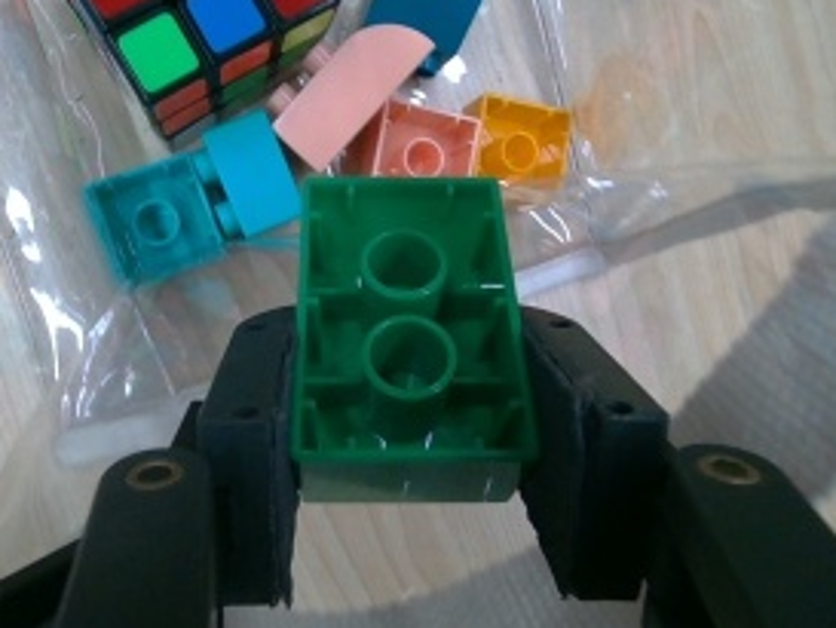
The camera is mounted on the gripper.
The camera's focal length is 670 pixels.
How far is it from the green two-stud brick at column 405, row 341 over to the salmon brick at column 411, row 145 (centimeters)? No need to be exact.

13

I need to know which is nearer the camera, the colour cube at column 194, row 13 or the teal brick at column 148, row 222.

colour cube

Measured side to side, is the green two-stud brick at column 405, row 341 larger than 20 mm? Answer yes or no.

Yes

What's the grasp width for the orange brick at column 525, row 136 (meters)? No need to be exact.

0.03

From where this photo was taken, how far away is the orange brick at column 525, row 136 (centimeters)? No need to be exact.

21

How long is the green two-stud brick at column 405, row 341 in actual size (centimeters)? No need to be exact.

5

